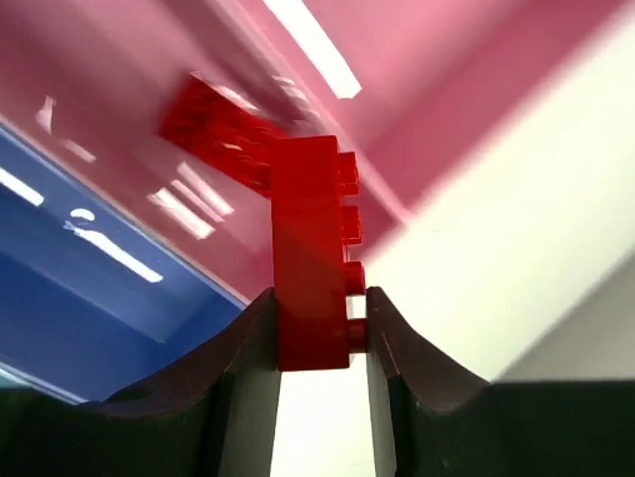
1. Tell me the distance between the camera and the pink bins @ (465, 5).
a: 378 mm b: 255 mm c: 558 mm
b: 255 mm
2. How much further away from here is pixel (46, 144) than pixel (219, 378)?
a: 15 mm b: 45 mm c: 80 mm d: 26 mm
c: 80 mm
3. Roughly how far is pixel (46, 144) from the pink bins @ (465, 5) in the actual scene?
a: 138 mm b: 212 mm c: 324 mm
b: 212 mm
4. Distance of pixel (555, 8) from the lens?
a: 135 mm b: 240 mm
b: 240 mm
5. Which one's nearer, pixel (66, 263) or pixel (546, 115)?
a: pixel (546, 115) b: pixel (66, 263)
b: pixel (66, 263)
6. Estimate the camera's range to pixel (3, 339).
a: 201 mm b: 115 mm
a: 201 mm
7. Distance of pixel (536, 193) from the lens?
a: 619 mm b: 1103 mm c: 195 mm d: 347 mm
d: 347 mm
